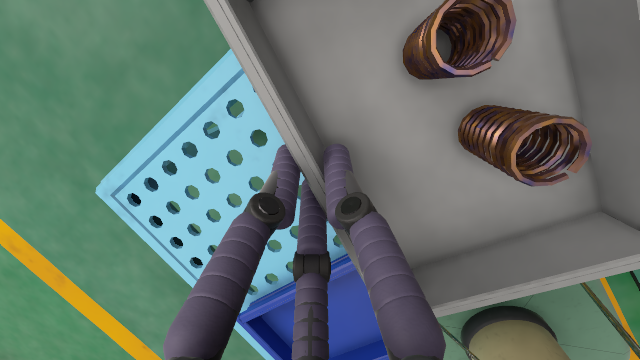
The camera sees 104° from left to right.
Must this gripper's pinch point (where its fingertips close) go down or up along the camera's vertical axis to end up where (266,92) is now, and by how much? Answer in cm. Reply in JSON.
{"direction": "up", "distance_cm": 3.6}

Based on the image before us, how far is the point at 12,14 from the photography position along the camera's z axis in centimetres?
64.7

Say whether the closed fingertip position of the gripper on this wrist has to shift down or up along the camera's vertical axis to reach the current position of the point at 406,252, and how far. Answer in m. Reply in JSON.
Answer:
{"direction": "down", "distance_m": 0.049}

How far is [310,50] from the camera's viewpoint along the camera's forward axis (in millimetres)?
130

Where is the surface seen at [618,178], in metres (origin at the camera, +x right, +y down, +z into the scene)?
(0.142, -0.001, 0.119)

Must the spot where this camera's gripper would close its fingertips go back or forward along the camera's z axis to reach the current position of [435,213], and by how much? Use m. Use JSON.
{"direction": "forward", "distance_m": 0.023}

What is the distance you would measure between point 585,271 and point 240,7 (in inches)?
7.79

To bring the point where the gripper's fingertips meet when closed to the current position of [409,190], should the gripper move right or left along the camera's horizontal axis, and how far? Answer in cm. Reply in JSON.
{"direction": "right", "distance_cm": 5.7}

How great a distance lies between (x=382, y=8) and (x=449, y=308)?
6.19 inches

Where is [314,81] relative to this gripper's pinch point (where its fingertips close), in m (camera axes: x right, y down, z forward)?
(0.001, -0.052, 0.005)

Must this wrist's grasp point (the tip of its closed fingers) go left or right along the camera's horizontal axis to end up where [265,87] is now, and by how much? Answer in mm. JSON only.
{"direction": "left", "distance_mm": 20}

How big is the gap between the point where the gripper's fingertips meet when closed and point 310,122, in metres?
0.032

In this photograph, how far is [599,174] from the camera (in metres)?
0.129

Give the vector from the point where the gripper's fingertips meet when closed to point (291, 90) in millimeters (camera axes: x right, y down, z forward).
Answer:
(-11, -45, 0)

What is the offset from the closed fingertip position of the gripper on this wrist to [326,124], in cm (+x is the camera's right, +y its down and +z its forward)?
(0.7, -3.0, 1.3)

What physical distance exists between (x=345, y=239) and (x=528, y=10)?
0.442 feet

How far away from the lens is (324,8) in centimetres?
12.3

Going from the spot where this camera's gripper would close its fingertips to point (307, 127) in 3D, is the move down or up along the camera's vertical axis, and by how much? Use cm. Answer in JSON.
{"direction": "up", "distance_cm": 2.6}

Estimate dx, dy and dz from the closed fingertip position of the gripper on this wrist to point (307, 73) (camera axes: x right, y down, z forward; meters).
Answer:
(-0.003, -0.056, 0.004)

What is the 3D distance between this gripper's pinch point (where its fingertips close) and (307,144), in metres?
0.021
